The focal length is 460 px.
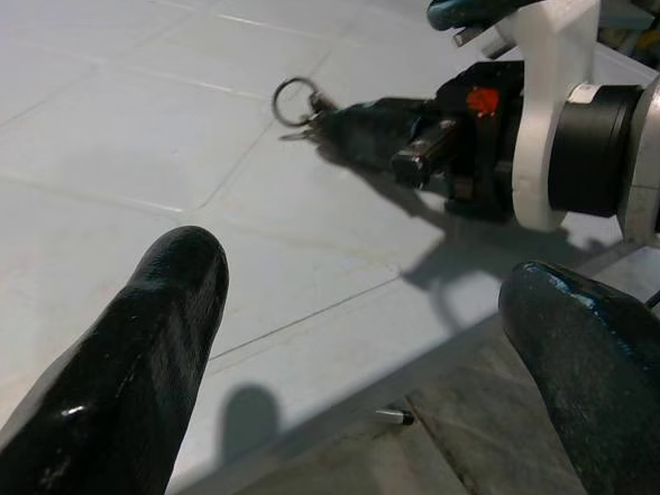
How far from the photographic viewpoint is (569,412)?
77mm

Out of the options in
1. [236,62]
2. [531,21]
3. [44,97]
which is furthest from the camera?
[236,62]

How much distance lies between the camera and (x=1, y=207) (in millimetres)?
183

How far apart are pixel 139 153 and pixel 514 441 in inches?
35.71

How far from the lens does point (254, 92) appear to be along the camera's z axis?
0.276m

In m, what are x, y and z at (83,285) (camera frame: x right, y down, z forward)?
(-0.089, 0.014, 0.165)

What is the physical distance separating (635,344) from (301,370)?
0.360ft

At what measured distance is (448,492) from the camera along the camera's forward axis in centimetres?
82.9

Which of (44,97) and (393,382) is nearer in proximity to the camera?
(393,382)

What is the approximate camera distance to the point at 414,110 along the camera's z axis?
0.633 ft

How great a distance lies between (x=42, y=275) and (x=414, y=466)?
2.733 ft

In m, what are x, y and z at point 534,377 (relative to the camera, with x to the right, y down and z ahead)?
(0.040, 0.026, 0.089)

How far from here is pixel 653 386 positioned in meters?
0.060

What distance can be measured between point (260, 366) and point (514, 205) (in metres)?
0.108

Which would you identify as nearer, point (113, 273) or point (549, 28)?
point (549, 28)

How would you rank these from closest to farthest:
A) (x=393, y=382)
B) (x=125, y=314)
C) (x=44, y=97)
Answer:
(x=125, y=314), (x=393, y=382), (x=44, y=97)

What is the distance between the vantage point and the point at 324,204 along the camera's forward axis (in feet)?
0.707

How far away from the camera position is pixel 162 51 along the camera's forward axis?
29.6cm

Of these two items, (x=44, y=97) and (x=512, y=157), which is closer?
(x=512, y=157)

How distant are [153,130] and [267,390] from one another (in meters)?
0.154

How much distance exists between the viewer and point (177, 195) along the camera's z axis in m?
0.205

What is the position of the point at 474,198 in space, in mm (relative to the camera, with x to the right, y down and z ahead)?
(63, -21, 197)

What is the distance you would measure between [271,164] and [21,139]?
0.117 m
